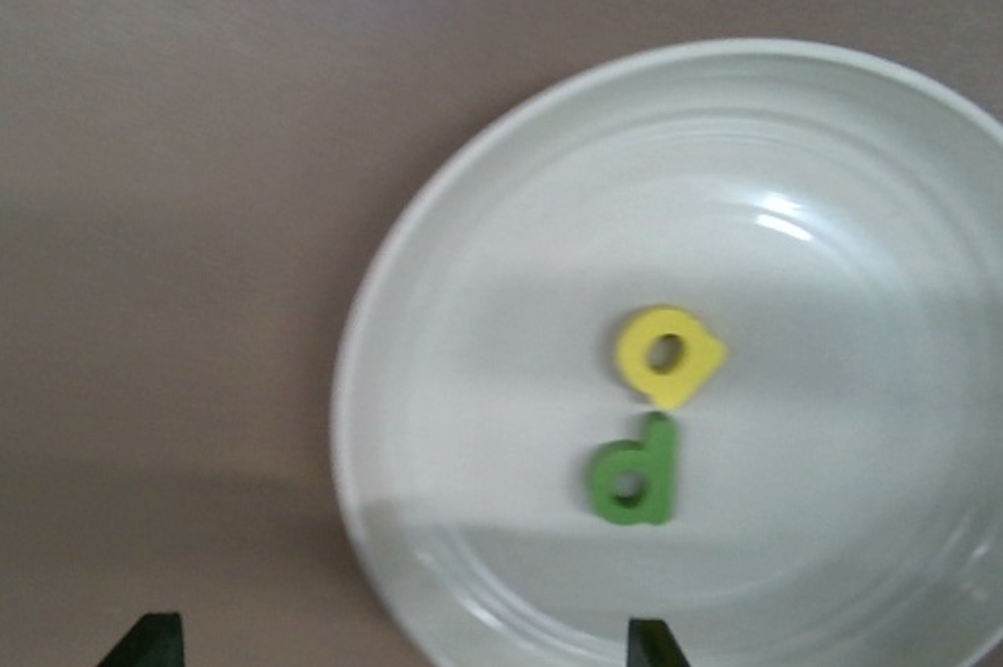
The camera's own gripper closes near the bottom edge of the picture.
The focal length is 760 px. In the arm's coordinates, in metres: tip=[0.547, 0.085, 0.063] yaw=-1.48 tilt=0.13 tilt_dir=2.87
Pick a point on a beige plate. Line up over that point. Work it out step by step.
Beige plate: at (925, 143)
Spot straight below the gripper: (430, 523)
Offset right in the picture ≈ 0.122 m
Offset up in the picture ≈ 0.104 m
Picture right, in the arm's axes = (cos(yaw), sin(yaw)) = (cos(-1.48), sin(-1.48)) = (0.091, -0.996)
Picture up, in the arm's axes = (-sin(yaw), cos(yaw)) = (0.996, 0.091)
Move = offset right * picture right + offset up * picture up = 0.122 * (0.091, -0.996) + 0.104 * (0.996, 0.091) = (0.115, -0.112) m
Target = tip + move = (0.547, 0.085) + (0.115, -0.112) = (0.662, -0.027) m
Distance to move = sqrt(0.115^2 + (-0.112)^2) = 0.161 m
Lined up already (within 0.02 m)? 0.161 >= 0.02, so no
